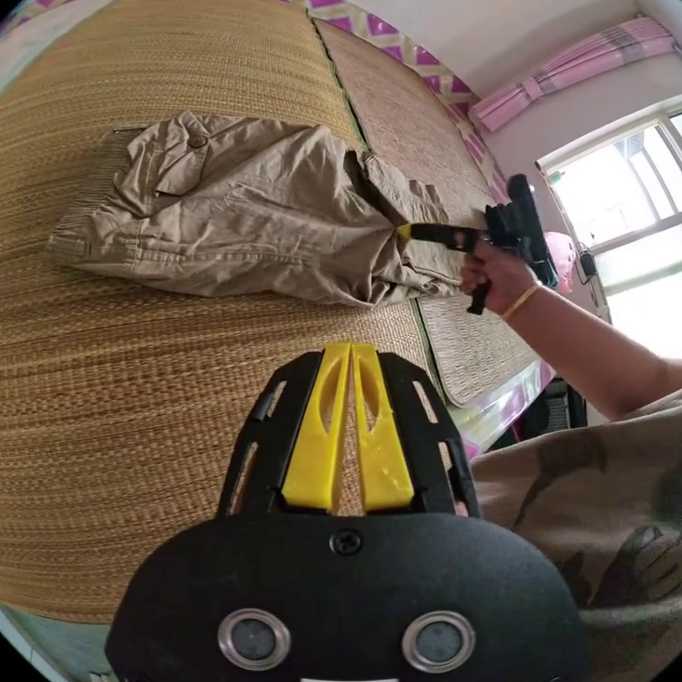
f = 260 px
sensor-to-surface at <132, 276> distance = 24 centimeters
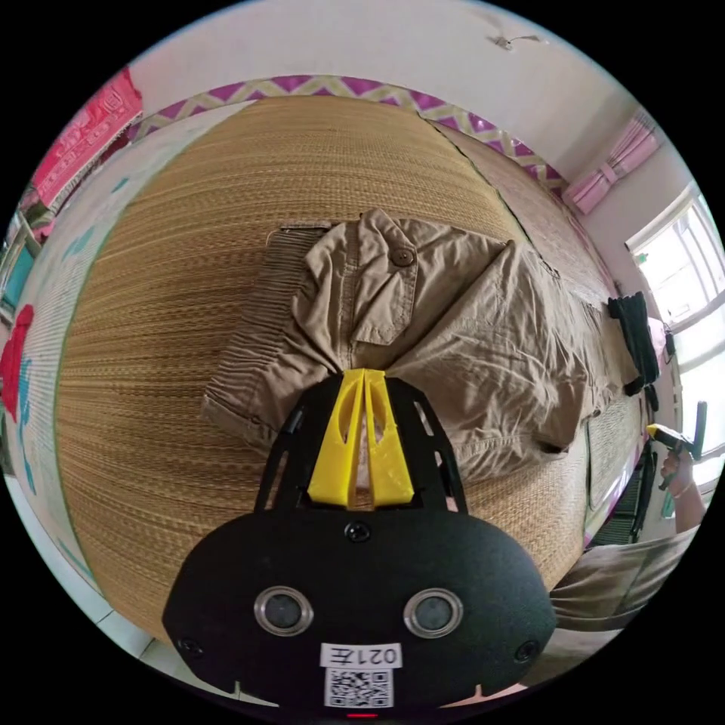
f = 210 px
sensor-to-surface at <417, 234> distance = 24 centimeters
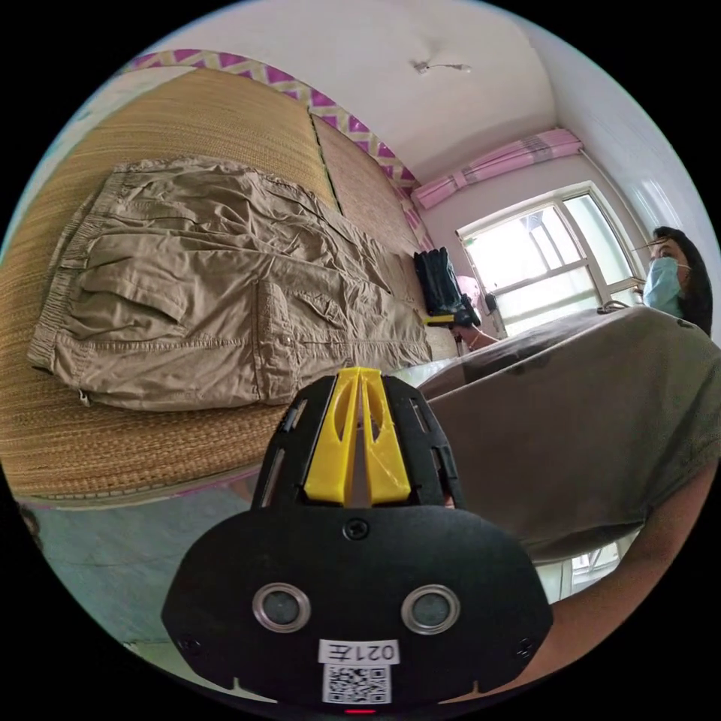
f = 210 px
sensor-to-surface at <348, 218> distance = 76 centimeters
